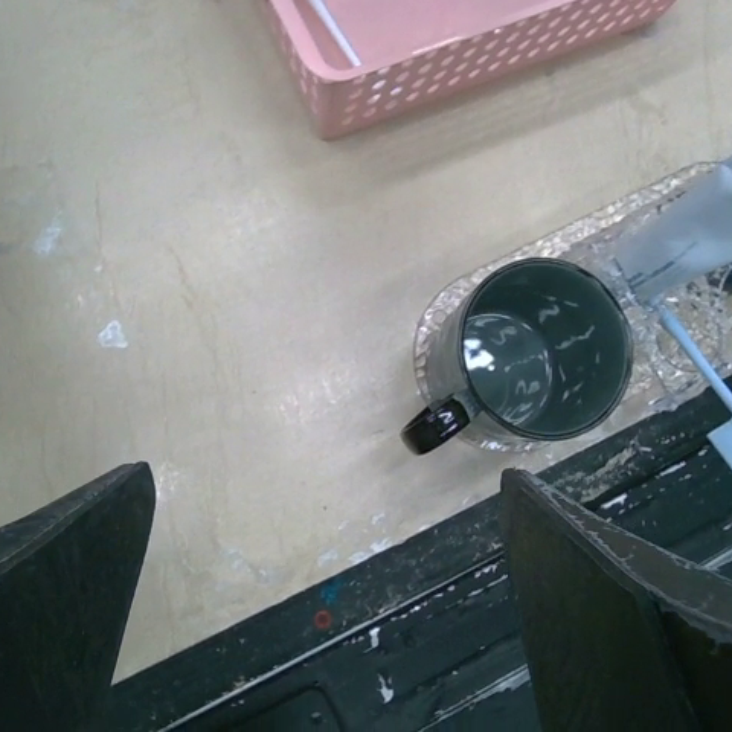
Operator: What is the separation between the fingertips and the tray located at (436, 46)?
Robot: roughly 0.286 meters
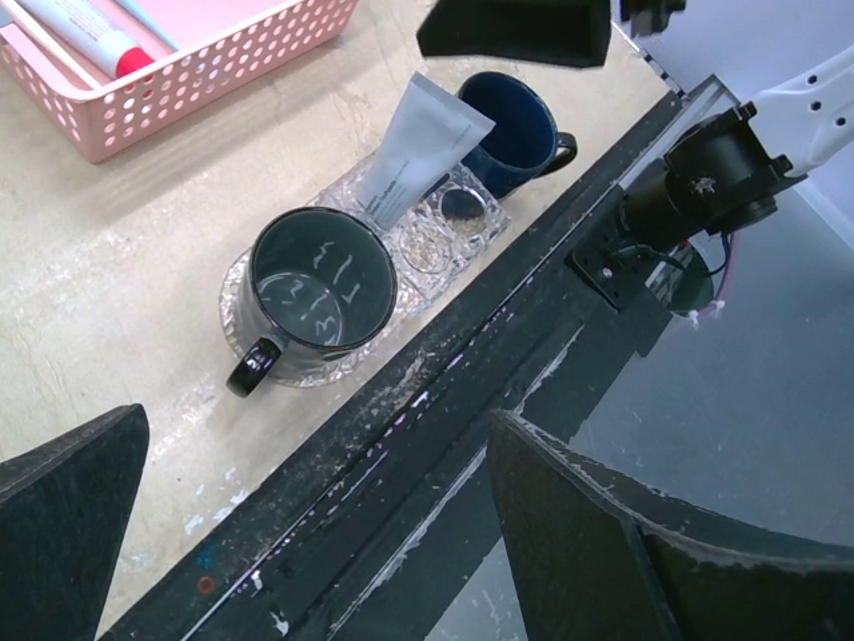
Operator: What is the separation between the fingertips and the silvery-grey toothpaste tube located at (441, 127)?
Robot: roughly 0.213 meters
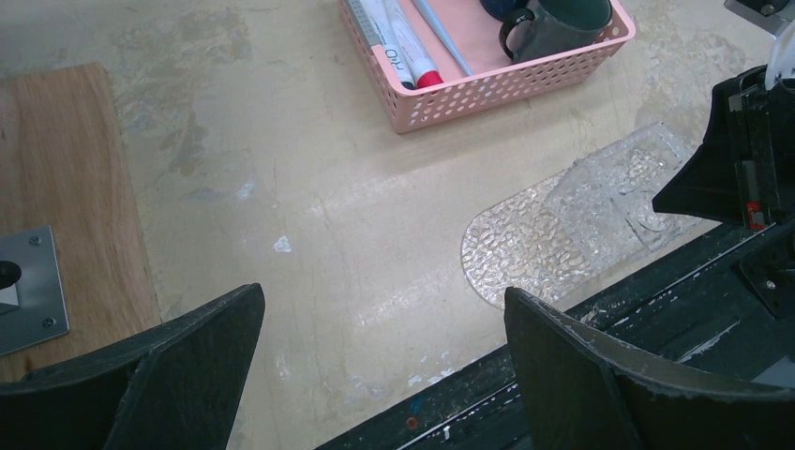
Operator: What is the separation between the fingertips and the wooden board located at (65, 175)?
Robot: roughly 0.391 meters
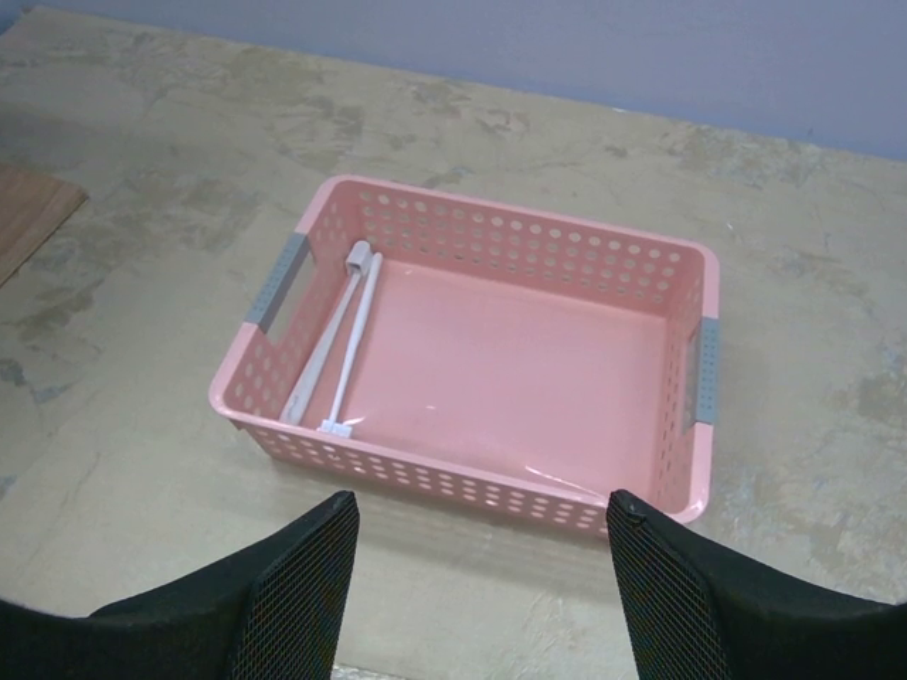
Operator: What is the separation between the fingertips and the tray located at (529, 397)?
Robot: roughly 0.317 meters
